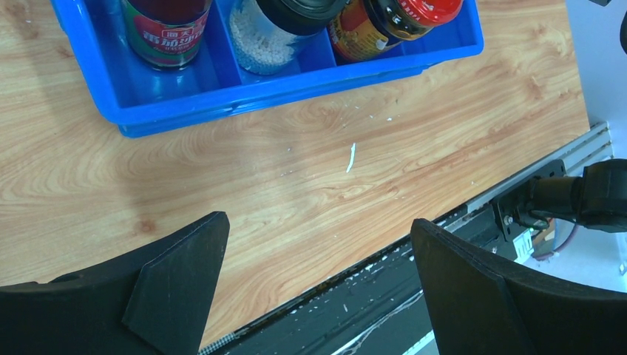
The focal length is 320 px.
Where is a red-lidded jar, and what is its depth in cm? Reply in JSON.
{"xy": [164, 22], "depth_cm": 18.3}
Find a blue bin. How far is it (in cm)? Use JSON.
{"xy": [197, 101], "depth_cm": 19.3}
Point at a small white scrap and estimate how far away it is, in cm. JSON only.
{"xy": [353, 147], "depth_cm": 35.1}
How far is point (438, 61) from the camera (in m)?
0.294
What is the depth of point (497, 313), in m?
0.074
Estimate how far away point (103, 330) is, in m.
0.067
